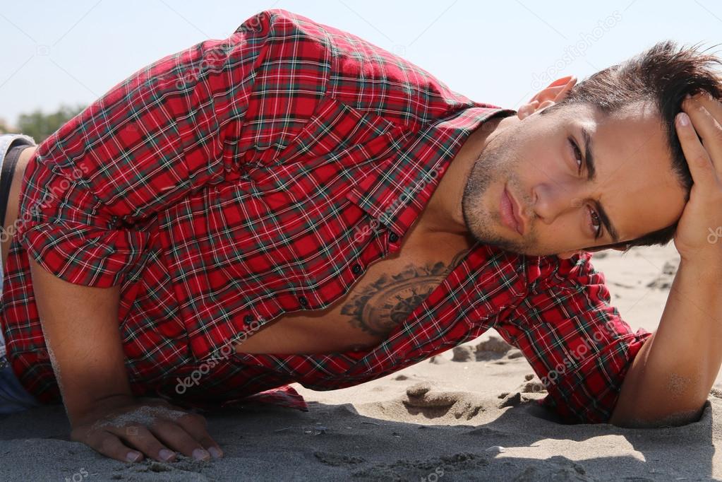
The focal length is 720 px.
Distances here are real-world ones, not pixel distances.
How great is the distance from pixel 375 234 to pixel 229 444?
2.77ft

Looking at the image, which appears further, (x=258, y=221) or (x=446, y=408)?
(x=446, y=408)

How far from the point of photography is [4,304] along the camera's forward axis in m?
2.59

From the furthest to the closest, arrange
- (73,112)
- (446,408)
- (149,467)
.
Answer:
(73,112) → (446,408) → (149,467)

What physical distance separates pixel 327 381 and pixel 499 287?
2.45 feet

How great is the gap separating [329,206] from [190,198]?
1.57 feet

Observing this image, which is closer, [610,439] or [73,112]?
[610,439]

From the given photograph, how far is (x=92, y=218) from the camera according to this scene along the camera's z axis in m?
2.22

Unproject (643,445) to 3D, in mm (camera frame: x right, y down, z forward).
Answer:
(955, 691, 2428)

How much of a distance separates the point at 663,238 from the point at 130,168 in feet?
6.45

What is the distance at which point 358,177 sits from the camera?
8.02 feet

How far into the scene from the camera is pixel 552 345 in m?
2.87

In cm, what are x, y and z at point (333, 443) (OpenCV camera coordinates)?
(-9, 68, 240)

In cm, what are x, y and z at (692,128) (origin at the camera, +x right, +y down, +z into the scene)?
(114, -38, 247)

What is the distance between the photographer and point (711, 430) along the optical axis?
2516mm

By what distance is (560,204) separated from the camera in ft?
7.80

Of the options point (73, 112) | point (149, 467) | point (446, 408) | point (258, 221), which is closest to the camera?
point (149, 467)

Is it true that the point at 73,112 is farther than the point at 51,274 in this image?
Yes

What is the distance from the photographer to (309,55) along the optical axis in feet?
7.51

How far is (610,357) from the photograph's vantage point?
285cm

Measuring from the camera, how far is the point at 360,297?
2.63 metres

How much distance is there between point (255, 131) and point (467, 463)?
1.19m

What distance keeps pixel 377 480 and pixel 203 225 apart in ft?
3.45
